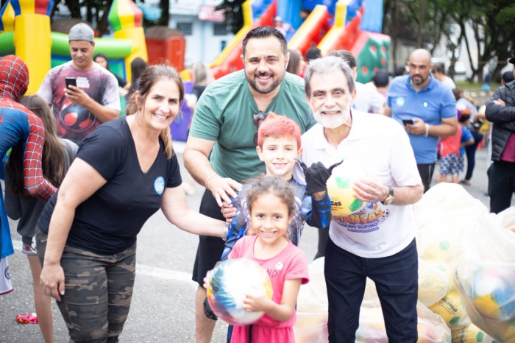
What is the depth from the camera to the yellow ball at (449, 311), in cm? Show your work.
Opposite edges: (447, 292), (469, 322)
Real size across the view ≈ 25.0 cm
Size in the image = √((469 - 447)² + (322 - 292)²) = 37 px
Focal length ≈ 520 px
Distance from the camera = focal length × real size / size in the image = 520 × 25.0 / 37 = 351.4 cm
